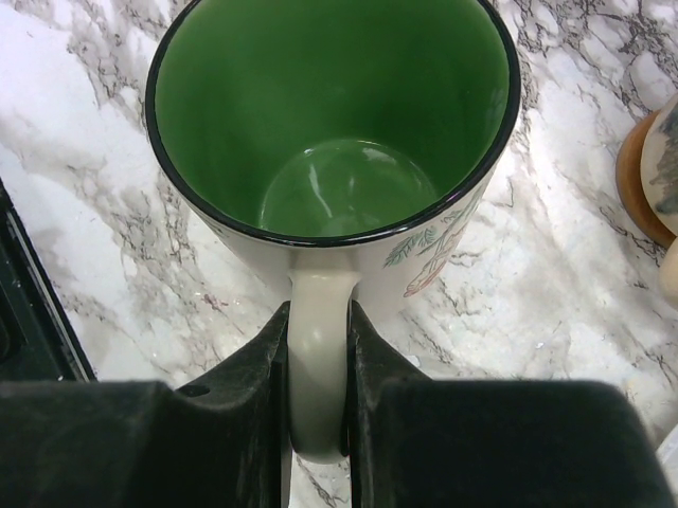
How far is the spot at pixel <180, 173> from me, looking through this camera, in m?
0.106 metres.
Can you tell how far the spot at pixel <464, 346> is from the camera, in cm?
22.7 centimetres.
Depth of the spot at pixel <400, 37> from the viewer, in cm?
I'd estimate 14.4 centimetres.
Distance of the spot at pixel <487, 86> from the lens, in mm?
Roughly 120 millimetres.
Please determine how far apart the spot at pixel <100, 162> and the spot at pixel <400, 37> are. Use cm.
The distance is about 19.4 centimetres.
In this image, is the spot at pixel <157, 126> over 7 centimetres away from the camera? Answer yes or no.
Yes
